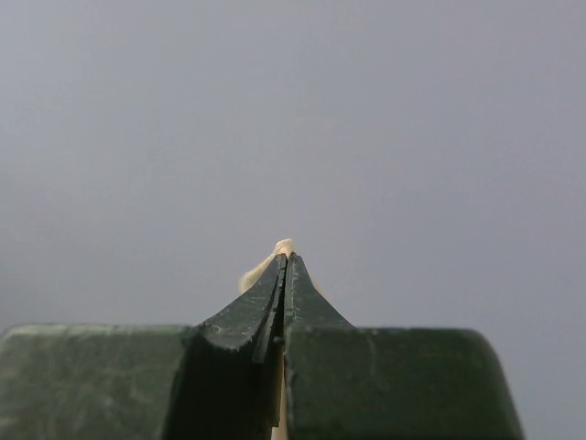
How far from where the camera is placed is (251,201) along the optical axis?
565 millimetres

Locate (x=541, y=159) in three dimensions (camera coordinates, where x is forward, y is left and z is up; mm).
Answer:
(510, -345, 84)

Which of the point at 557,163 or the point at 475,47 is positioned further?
the point at 557,163

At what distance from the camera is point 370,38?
48.5 centimetres

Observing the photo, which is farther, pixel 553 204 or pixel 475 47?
pixel 553 204

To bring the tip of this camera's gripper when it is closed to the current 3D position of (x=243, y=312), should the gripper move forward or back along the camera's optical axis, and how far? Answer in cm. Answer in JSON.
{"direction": "back", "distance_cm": 6.2}

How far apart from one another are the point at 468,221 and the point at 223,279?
402mm

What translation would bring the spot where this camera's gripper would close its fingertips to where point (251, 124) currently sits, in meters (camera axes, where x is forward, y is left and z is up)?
(0.381, 0.067, 0.157)

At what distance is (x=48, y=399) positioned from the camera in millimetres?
30

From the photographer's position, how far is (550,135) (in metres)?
0.500

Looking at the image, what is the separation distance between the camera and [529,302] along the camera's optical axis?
0.576m

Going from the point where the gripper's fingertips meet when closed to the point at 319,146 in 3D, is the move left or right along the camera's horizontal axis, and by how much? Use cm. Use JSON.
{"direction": "right", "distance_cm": 3.3}

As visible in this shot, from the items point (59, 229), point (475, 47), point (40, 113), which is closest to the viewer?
point (475, 47)

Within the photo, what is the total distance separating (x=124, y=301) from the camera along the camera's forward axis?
0.639 m

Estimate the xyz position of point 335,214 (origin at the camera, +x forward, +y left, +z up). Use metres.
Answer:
(0.559, -0.054, 0.006)

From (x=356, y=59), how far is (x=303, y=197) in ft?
0.689

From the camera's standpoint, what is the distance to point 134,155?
56.0cm

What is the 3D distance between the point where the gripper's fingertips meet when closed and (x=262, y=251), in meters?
0.444

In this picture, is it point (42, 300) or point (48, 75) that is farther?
point (42, 300)

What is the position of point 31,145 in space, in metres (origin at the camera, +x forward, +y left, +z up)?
(0.571, 0.431, 0.117)

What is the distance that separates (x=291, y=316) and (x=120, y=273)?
0.628 m

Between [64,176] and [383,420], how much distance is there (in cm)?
68.2

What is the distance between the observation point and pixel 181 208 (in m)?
0.579

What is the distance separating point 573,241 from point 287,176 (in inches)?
17.59

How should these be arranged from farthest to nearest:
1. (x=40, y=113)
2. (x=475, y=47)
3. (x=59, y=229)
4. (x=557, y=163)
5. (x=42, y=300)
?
(x=42, y=300), (x=59, y=229), (x=40, y=113), (x=557, y=163), (x=475, y=47)

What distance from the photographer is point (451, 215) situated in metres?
0.544

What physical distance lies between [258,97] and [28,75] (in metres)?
0.355
